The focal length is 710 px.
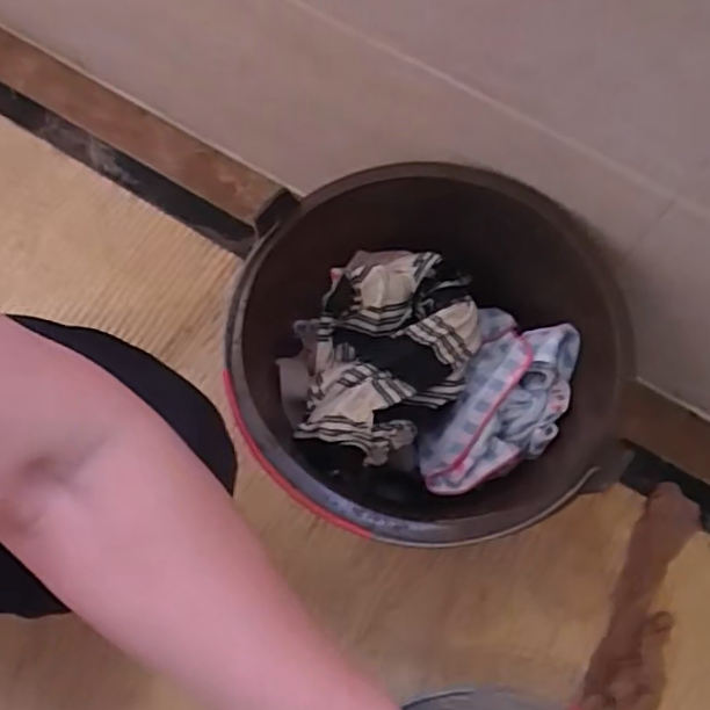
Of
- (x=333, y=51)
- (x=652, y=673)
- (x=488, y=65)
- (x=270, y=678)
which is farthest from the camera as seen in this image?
(x=652, y=673)

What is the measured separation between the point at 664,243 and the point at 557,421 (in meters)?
0.14

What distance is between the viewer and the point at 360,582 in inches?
23.03

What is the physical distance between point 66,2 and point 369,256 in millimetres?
383

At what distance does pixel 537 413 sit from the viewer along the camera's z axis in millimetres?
508

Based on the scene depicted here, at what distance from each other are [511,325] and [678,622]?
0.906 feet

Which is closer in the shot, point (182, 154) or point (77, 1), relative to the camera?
point (77, 1)

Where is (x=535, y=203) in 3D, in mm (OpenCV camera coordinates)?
(125, -105, 491)

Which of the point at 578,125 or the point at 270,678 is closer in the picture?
the point at 270,678

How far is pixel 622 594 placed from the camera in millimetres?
580

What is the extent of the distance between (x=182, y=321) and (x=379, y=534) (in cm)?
31.2

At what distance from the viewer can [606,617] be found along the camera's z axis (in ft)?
1.89

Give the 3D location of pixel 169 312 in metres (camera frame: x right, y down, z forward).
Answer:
(-0.170, -0.039, 0.654)

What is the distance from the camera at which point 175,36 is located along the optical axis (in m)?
0.60

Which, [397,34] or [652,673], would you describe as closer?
[397,34]

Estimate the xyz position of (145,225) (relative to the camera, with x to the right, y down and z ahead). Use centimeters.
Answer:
(-19.7, -12.2, 67.0)

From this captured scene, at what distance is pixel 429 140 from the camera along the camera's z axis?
0.52 m

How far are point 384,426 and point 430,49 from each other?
24.0 cm

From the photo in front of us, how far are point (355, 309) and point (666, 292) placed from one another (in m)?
0.22

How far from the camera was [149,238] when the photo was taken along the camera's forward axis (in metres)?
0.67

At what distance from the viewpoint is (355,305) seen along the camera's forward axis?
0.51 metres

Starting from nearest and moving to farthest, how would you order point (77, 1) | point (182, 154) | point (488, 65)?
1. point (488, 65)
2. point (77, 1)
3. point (182, 154)

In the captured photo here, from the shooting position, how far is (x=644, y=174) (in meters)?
0.42
